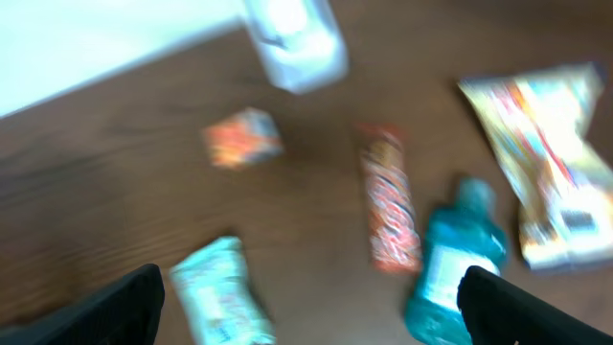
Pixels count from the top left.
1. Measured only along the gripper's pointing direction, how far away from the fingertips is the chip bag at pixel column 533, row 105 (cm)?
around 26.2 centimetres
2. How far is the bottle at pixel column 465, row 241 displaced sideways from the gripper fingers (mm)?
right 164 millimetres
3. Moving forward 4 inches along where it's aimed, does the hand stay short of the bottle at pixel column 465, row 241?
yes
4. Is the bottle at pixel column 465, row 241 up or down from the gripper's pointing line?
down
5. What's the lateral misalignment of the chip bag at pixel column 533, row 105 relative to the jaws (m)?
right 0.244 metres
